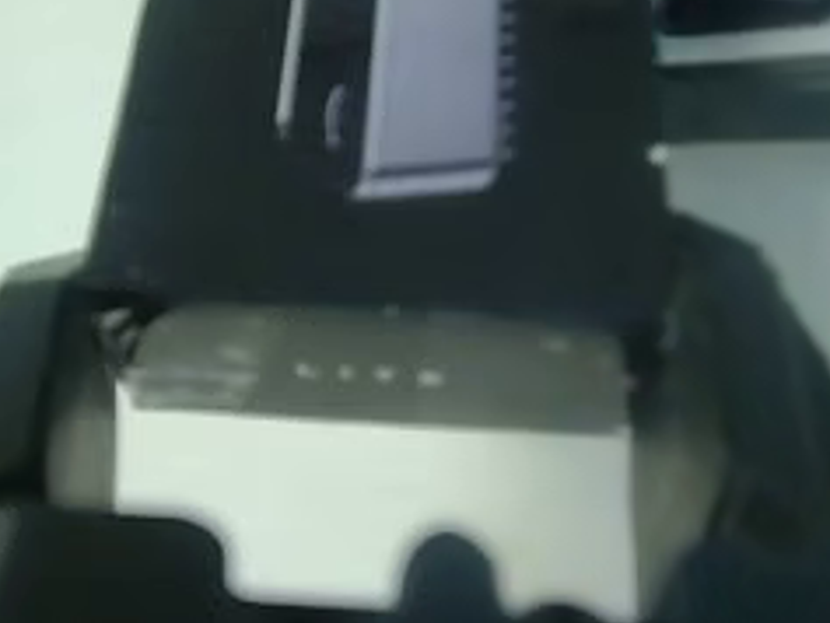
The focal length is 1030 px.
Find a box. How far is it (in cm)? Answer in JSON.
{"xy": [393, 106], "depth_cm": 9.9}
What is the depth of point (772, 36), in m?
0.13
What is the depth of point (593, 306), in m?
0.09
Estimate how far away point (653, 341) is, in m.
0.09
